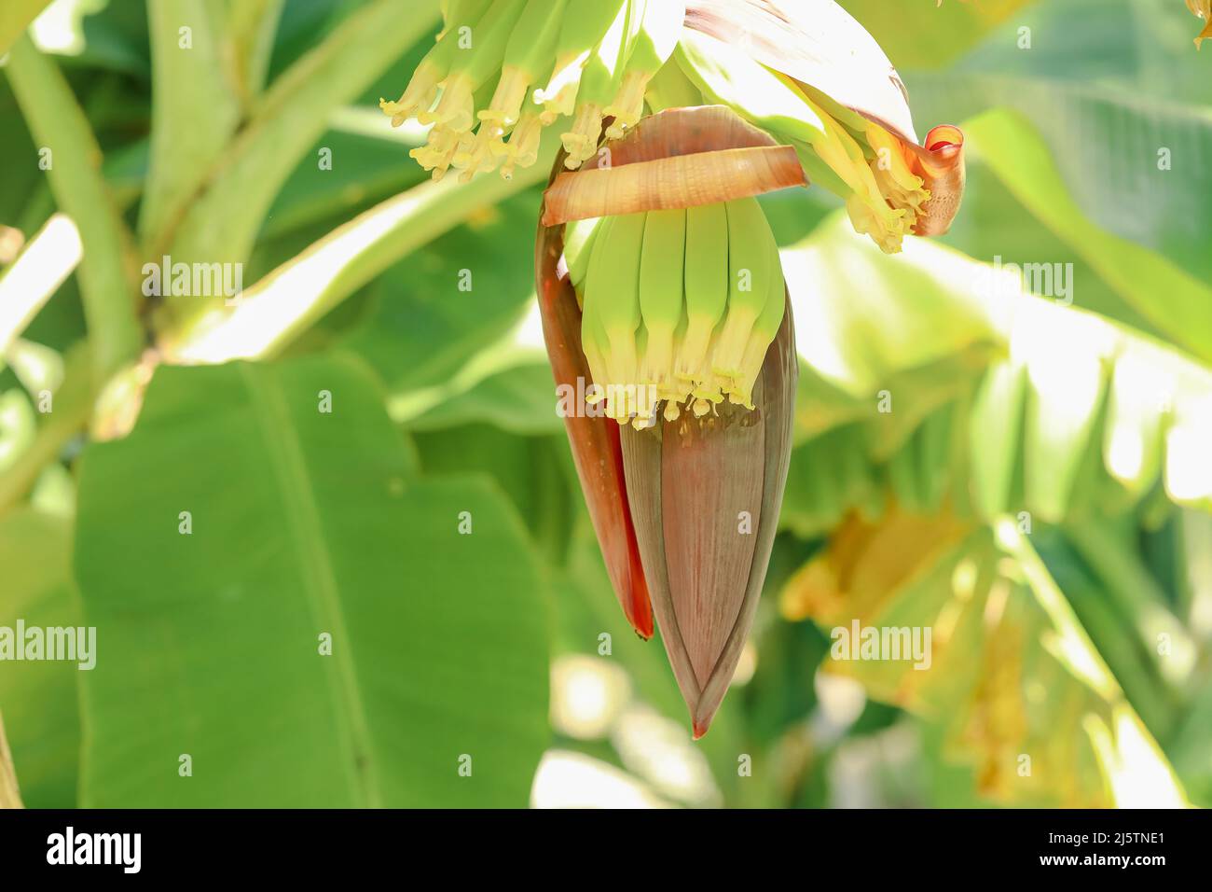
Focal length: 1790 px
**How far does the camera sit from the cluster of young bananas @ column 677, row 307?**
Approx. 0.758 meters

**the depth at the point at column 745, row 494?**
Approx. 0.743 meters

**Tell me whether the green banana leaf @ column 301, row 606 is closer to the camera than the young green banana @ column 617, row 301. (yes/no)**
No

**How far into the scene is the point at column 518, row 27, counting from the camera?**
Approx. 0.735 meters

**Nearer to camera: the point at column 255, row 645, or the point at column 594, row 7?**
The point at column 594, row 7

